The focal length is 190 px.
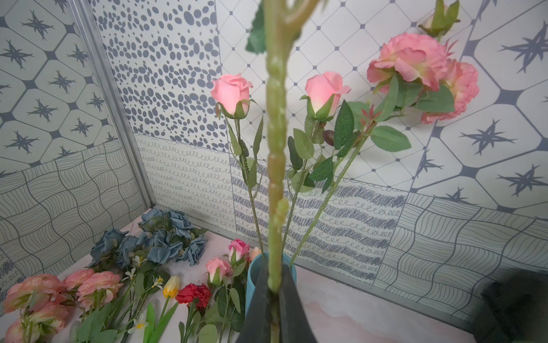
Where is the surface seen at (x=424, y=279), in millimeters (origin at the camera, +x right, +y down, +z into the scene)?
(347, 236, 433)

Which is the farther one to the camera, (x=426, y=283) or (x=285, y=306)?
(x=426, y=283)

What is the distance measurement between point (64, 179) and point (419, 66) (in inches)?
31.43

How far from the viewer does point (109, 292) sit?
42.5 cm

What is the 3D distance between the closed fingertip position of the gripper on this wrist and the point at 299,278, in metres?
0.463

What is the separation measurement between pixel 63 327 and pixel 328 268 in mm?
613

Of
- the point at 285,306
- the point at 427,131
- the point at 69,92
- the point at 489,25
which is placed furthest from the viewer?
the point at 69,92

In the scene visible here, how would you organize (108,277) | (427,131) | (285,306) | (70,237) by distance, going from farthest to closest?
(70,237) > (108,277) > (427,131) > (285,306)

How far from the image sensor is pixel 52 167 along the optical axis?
495 mm

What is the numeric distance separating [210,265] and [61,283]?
30.5 centimetres

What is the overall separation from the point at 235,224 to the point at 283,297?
57.6 centimetres

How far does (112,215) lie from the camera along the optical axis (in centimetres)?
65.2

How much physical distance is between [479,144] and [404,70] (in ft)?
0.716

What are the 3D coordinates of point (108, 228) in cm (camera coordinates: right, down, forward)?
(-55.1, 19.2, 64.7)

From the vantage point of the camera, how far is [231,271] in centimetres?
48.3

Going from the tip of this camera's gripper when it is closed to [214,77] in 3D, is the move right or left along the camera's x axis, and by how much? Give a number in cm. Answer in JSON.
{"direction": "left", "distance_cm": 13.1}

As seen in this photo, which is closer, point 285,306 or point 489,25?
point 285,306

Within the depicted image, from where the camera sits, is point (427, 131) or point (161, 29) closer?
point (427, 131)

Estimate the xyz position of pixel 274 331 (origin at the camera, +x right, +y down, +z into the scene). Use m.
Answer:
(0.001, 0.060, 0.076)

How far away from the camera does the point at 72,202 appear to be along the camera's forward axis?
21.50 inches

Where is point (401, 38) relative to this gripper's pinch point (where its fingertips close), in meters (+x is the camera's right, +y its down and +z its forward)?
(0.140, -0.181, 0.111)

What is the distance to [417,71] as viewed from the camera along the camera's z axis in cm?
20.4

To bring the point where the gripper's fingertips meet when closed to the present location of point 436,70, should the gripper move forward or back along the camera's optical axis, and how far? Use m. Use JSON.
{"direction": "forward", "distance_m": 0.108}

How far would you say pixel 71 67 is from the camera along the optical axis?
49.7 centimetres

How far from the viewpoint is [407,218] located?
393 mm

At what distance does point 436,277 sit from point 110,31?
3.165 feet

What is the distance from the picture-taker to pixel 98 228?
61.7 centimetres
